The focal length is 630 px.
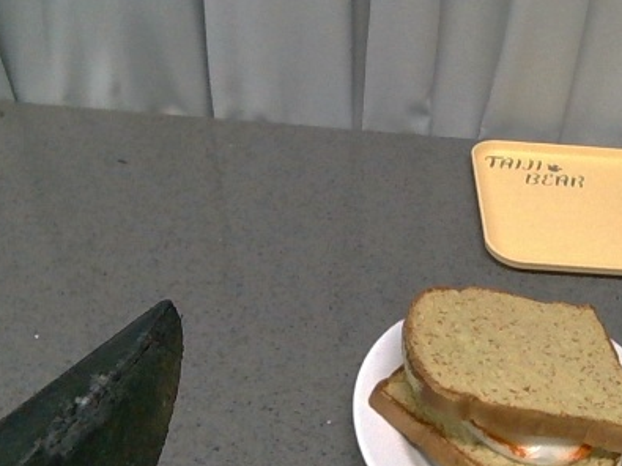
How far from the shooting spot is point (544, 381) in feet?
1.129

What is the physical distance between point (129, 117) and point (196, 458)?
0.509m

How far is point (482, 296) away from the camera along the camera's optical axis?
40.5cm

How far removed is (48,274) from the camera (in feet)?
1.786

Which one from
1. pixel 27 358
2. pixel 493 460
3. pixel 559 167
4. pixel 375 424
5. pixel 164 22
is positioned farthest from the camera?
pixel 164 22

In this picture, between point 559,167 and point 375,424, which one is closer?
point 375,424

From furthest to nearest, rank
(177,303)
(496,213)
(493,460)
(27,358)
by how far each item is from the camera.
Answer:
(496,213) → (177,303) → (27,358) → (493,460)

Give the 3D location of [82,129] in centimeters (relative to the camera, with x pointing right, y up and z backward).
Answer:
(-26.4, 12.1, -76.3)

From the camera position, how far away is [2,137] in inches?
29.48

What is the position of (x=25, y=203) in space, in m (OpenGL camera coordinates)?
(-0.271, 0.029, -0.635)

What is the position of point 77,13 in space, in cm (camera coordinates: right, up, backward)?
(-26.8, 25.5, -75.0)

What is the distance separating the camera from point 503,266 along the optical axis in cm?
54.2

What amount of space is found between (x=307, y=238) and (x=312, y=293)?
7.7 cm

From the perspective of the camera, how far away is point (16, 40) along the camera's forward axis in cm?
78.7

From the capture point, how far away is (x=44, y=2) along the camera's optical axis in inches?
29.46

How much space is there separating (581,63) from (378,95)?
22.9 cm

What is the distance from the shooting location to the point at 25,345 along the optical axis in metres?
0.478

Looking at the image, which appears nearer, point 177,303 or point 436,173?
point 177,303

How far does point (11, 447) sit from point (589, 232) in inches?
23.16

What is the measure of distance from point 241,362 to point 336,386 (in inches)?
2.77

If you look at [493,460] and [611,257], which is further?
[611,257]

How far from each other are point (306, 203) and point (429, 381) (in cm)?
31.7

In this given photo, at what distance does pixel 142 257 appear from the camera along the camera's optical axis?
561 mm
